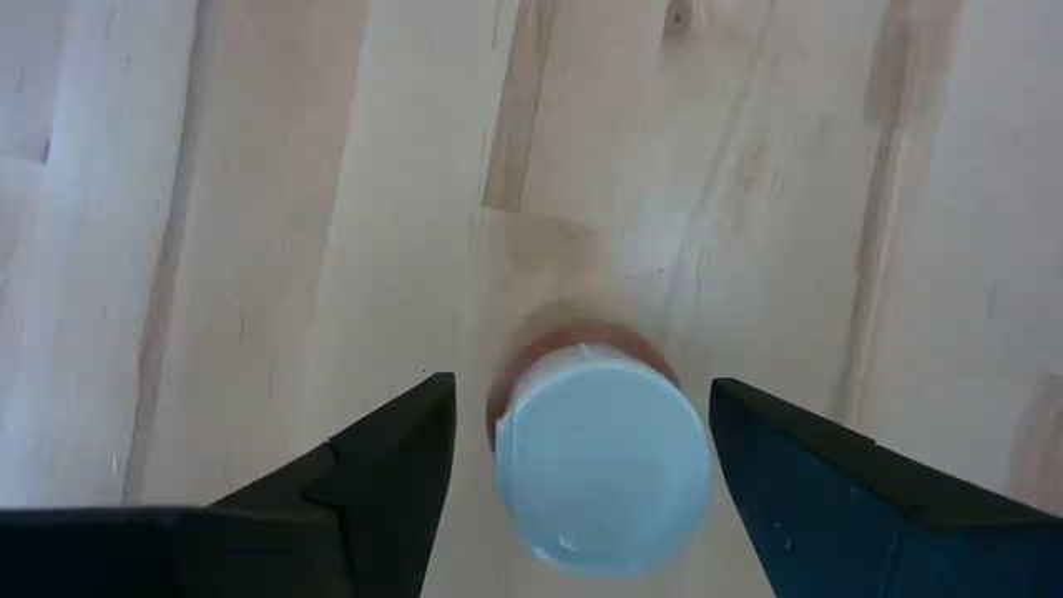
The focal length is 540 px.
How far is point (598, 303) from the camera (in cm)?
16.3
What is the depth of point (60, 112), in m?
0.160
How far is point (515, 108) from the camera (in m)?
0.161
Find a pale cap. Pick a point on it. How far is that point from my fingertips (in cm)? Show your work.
Where the fingertips would meet: at (586, 398), depth ≈ 11.0 cm
Pale cap: at (602, 470), depth ≈ 6.5 cm
Ahead = object depth − fingertip depth = 6.5 − 11.0 = -4.5 cm
Right of the fingertips ≈ -0.2 cm
Down from the fingertips ≈ 0.1 cm
Distance = √(ahead² + right² + down²) = √((-4.5)² + (-0.2)² + 0.1²) = 4.5 cm
